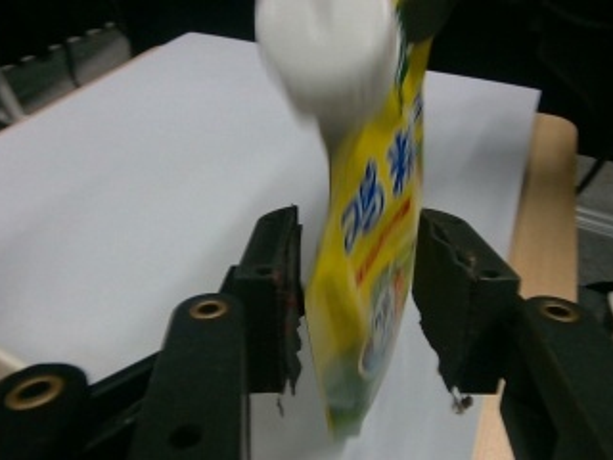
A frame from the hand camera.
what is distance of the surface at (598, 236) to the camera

115.3 centimeters.

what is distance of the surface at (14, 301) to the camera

28.4 centimeters.

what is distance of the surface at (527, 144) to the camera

40.3 centimeters.

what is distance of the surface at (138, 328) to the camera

26.7 centimeters.

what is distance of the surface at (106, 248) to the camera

31.7 centimeters.

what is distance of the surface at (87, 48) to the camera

214.5 centimeters.

